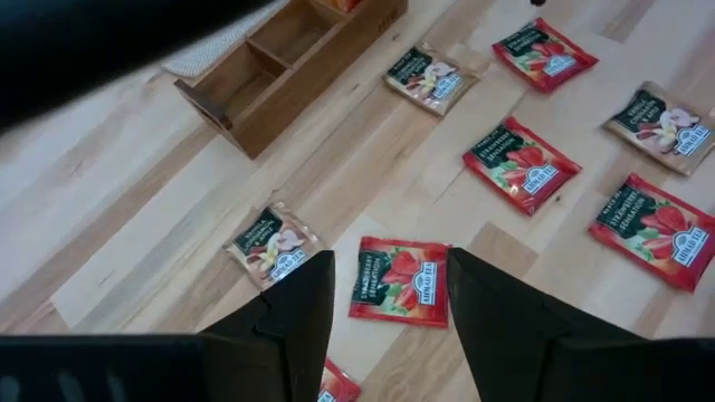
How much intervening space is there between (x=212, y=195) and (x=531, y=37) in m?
0.351

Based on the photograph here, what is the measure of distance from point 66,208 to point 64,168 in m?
0.051

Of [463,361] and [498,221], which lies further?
[498,221]

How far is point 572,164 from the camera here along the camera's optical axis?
0.302 m

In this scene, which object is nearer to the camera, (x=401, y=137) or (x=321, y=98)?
(x=401, y=137)

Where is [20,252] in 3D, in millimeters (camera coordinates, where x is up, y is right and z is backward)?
(-47, -330, -349)

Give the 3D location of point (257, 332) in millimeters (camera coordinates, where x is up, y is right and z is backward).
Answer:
(-21, -17, -60)

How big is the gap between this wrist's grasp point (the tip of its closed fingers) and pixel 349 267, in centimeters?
19.4

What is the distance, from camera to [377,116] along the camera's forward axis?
353mm

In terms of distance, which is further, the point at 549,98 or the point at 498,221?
the point at 549,98

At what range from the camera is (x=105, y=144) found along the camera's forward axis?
387mm

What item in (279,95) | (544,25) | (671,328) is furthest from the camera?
(544,25)

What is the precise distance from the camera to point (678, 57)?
333 mm

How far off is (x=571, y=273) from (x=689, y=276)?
78mm

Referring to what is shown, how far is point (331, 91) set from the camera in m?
0.373

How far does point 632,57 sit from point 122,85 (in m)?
0.541

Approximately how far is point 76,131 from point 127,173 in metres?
0.099

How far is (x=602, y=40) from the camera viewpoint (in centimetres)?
35.1

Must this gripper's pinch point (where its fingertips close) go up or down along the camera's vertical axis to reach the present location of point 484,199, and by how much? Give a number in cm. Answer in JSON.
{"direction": "up", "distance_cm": 2.4}

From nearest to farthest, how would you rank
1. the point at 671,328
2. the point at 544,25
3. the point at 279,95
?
the point at 671,328 → the point at 279,95 → the point at 544,25

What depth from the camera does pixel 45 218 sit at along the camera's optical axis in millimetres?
360

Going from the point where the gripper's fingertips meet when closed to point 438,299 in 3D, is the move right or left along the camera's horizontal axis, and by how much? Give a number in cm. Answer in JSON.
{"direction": "right", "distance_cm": 5.0}

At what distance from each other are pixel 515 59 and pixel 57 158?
490 millimetres

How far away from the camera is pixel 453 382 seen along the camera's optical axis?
0.257 metres

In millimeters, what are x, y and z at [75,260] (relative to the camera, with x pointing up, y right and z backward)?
(-53, -268, -338)

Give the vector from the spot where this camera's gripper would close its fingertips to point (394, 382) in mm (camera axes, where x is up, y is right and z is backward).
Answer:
(-110, 15, -152)

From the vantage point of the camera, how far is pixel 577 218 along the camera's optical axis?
11.37 inches
